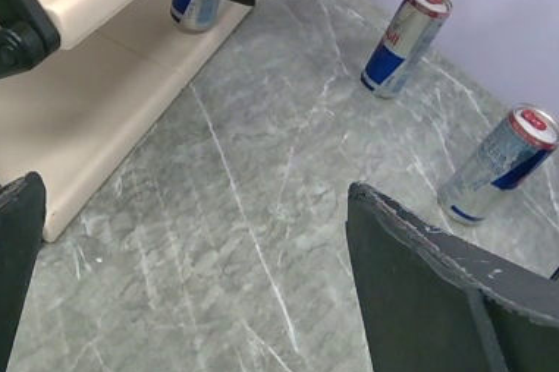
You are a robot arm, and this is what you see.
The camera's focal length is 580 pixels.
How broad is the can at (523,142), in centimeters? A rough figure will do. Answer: 5 centimeters.
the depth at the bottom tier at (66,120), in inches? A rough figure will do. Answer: 21 inches.
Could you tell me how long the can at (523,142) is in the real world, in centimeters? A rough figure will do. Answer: 14 centimeters.
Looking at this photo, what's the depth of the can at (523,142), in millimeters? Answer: 515 millimeters.
